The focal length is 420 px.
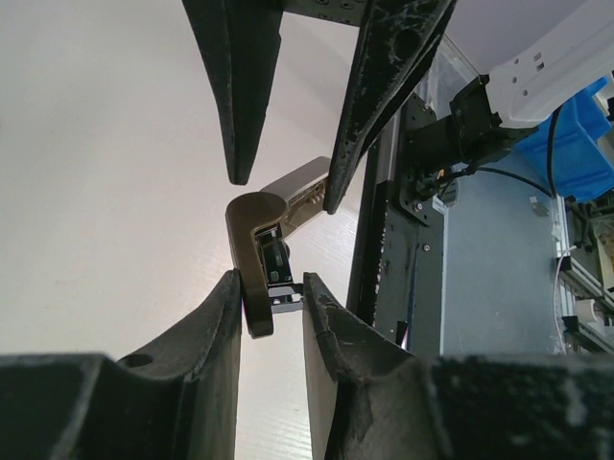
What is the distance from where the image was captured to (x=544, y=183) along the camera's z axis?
90.2 cm

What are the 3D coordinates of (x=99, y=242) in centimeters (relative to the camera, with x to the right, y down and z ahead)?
(-14.6, 0.9, 28.0)

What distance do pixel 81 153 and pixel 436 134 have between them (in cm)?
40.8

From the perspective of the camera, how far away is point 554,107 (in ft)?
1.37

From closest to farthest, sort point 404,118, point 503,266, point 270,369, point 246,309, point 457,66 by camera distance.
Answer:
point 246,309
point 270,369
point 404,118
point 503,266
point 457,66

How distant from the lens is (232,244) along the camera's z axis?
15.7cm

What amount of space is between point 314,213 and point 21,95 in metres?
0.23

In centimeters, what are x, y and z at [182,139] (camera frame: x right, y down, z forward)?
(-10.6, -7.7, 34.5)

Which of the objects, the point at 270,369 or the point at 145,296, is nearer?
the point at 145,296

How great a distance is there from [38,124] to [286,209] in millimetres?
211

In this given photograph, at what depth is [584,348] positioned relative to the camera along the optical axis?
81.1 centimetres

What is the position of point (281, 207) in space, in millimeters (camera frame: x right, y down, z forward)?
(-11, -9, 172)

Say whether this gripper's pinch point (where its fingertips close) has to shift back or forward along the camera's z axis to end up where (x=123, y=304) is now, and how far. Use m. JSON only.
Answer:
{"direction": "forward", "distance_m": 0.133}

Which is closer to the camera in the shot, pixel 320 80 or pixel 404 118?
pixel 320 80

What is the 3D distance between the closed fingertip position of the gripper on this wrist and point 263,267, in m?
0.008

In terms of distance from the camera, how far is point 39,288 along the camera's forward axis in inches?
9.82

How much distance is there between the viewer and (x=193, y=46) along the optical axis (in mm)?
376

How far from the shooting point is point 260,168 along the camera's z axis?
0.40 meters

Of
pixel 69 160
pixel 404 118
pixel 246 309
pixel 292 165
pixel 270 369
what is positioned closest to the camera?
pixel 246 309

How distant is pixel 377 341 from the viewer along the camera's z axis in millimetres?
85

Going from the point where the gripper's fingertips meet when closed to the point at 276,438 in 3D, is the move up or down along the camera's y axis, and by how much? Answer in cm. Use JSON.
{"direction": "down", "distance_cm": 15.4}

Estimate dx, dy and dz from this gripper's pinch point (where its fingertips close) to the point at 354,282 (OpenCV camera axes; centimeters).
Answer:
(6.3, 3.8, 30.1)

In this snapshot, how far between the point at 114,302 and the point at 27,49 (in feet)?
0.62

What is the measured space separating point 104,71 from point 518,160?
0.78 meters

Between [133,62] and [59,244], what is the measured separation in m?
0.17

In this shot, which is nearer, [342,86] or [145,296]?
[145,296]

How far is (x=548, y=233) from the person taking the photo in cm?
85.0
